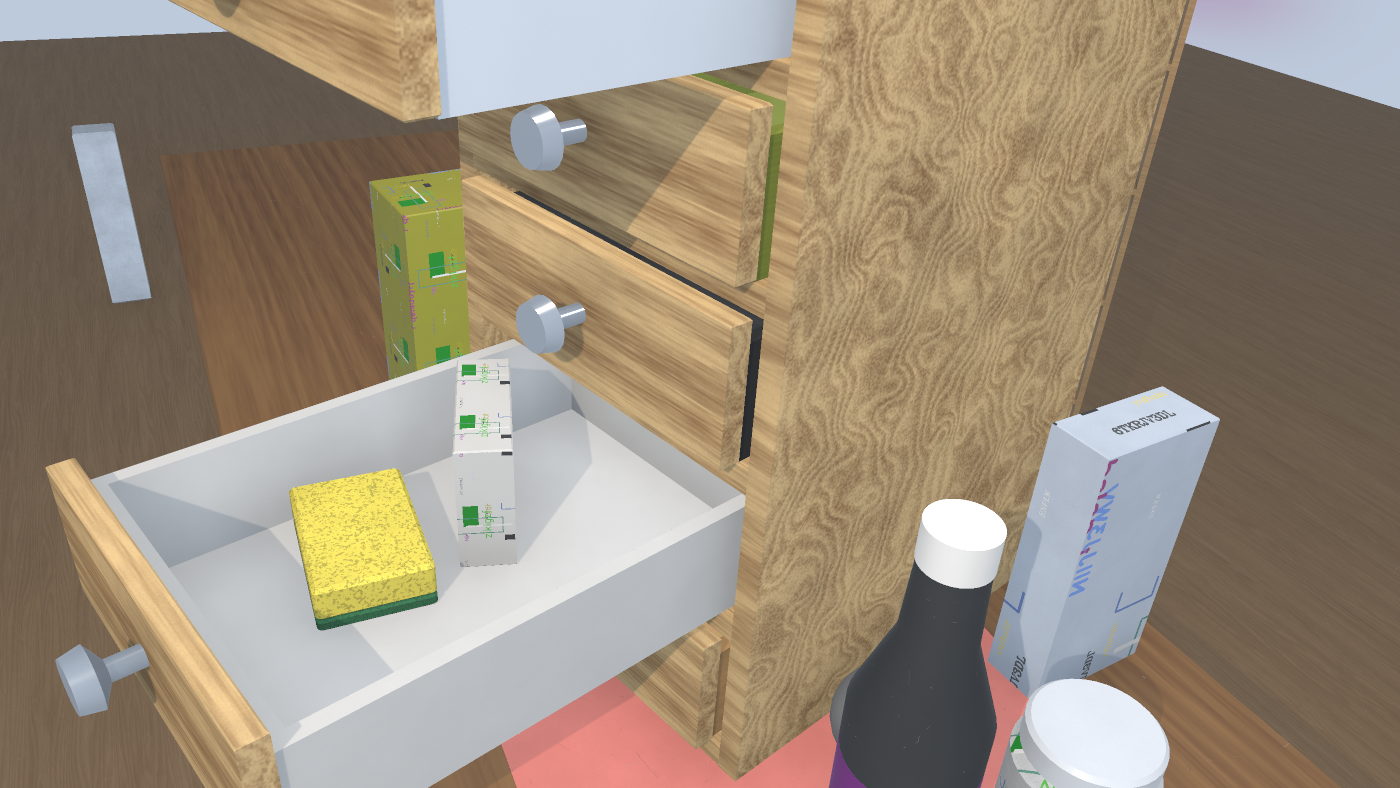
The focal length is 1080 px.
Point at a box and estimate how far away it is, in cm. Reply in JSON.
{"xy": [484, 463], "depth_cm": 50.8}
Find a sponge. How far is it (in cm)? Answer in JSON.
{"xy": [362, 548], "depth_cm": 50.9}
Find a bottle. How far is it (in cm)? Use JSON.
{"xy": [929, 666], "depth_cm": 40.0}
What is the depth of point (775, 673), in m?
0.545
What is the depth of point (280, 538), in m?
0.549
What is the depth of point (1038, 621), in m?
0.605
